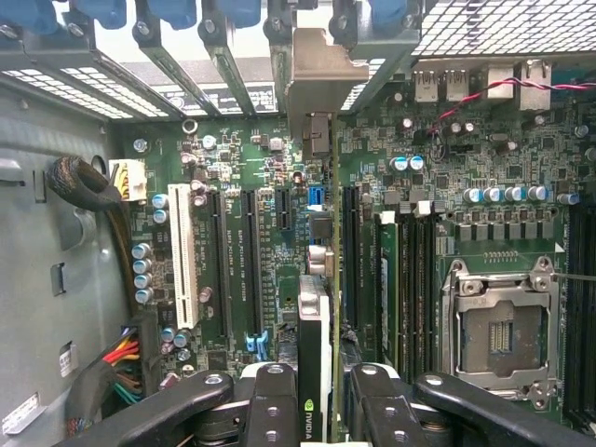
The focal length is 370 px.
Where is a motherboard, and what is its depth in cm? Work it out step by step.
Location: (453, 213)
Edge pixels: (131, 206), (567, 257)
Apparent size = sqrt((567 - 131)^2 + (257 - 206)^2) = 439 px
Physical size: about 27.6 cm
Distance = focal length * physical size / apparent size = 370 * 27.6 / 439 = 23.3 cm
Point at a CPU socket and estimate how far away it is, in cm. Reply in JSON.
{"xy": [499, 317], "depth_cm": 23.1}
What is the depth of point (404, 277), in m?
0.229
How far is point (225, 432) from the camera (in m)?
0.088
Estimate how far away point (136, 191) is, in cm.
20.8
